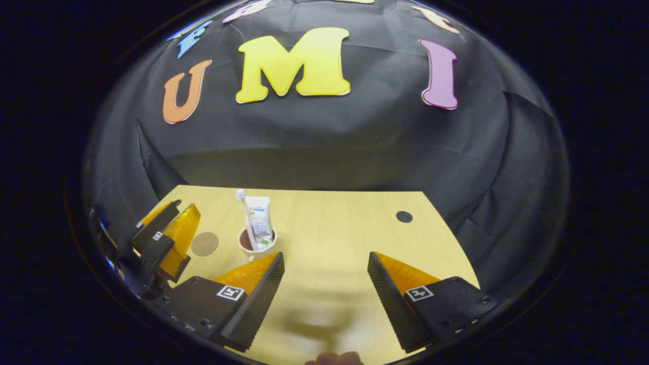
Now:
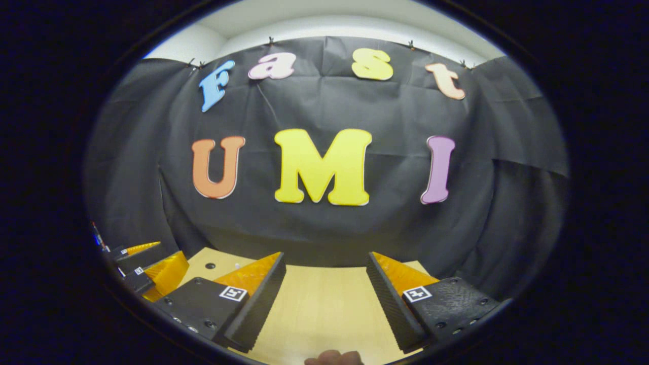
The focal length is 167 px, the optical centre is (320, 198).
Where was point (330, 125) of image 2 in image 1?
[300, 28]
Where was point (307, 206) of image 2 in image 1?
[272, 103]
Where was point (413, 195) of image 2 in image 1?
[411, 90]
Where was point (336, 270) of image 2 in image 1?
[315, 190]
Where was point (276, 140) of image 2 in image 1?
[240, 49]
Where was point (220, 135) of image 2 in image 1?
[189, 66]
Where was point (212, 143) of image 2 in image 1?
[181, 75]
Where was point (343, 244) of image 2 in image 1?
[320, 150]
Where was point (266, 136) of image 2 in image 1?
[232, 51]
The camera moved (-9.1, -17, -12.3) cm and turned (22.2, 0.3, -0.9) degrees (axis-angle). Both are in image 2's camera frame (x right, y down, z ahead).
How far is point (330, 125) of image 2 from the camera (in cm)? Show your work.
Same point in image 1: (300, 28)
Lens distortion: too large to triangulate
Depth by eye ~ 55.6 cm
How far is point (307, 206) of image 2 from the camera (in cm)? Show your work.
Same point in image 1: (272, 103)
Lens distortion: too large to triangulate
Depth by eye ~ 60.9 cm
